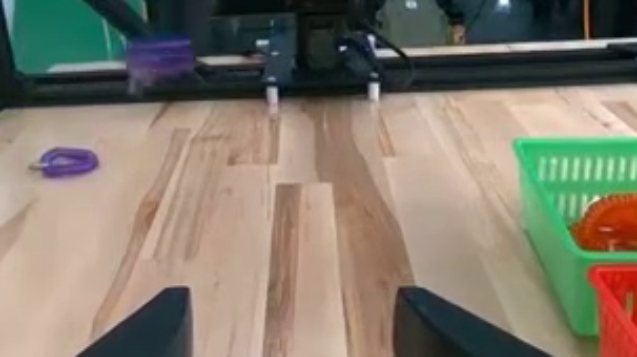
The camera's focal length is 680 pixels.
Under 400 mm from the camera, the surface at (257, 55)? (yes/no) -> No
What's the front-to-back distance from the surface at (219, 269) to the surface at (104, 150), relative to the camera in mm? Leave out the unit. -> 188
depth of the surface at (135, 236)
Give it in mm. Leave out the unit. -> 472
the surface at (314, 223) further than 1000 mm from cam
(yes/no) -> No
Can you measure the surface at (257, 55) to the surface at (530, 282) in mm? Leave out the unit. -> 495
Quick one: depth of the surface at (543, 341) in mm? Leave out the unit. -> 368
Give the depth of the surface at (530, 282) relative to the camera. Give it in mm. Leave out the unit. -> 420
